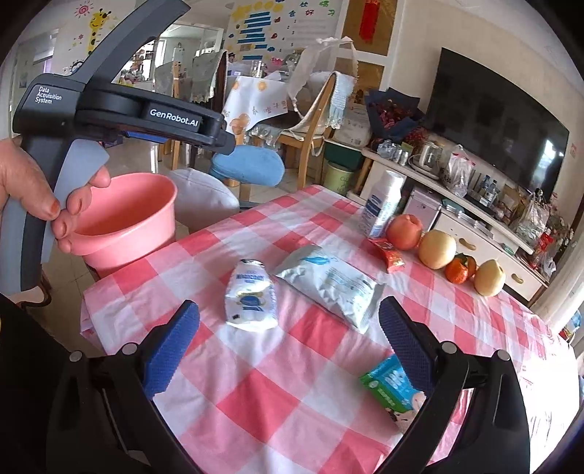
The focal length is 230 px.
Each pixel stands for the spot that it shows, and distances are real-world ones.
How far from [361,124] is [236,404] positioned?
1.692 meters

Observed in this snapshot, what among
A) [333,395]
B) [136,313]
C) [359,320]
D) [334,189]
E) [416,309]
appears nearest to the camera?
[333,395]

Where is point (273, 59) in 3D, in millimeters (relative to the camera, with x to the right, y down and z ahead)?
(-110, -1335, 1278)

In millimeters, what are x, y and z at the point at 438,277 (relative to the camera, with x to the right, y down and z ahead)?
(298, 78, 369)

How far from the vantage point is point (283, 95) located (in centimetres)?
121.8

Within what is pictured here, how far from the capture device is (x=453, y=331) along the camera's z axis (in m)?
0.261

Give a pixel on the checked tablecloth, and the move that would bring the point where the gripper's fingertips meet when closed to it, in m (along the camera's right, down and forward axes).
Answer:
(292,383), offset (0.002, 0.104, 0.055)

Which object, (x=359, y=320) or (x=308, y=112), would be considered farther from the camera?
(x=308, y=112)

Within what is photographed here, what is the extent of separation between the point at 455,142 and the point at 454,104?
11.12 inches

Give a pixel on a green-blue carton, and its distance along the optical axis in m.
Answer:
(395, 390), 0.163 m

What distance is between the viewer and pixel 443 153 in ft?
3.822

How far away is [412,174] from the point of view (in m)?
1.217

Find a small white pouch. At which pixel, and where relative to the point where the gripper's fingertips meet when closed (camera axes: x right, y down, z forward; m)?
[250,294], offset (-0.045, 0.028, 0.118)

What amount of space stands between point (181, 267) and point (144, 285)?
5.9 centimetres

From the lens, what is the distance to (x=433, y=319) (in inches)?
10.97

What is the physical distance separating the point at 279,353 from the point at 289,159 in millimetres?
1994

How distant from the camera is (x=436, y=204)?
1.169 m

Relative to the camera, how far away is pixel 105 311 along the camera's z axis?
18.5cm

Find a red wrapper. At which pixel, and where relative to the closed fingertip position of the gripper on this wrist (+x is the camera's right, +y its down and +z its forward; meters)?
(390, 257), offset (0.175, -0.003, 0.230)

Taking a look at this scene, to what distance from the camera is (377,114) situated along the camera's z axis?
1219 mm

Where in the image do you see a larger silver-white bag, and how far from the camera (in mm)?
(327, 285), 275 mm

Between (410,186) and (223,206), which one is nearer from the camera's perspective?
(223,206)
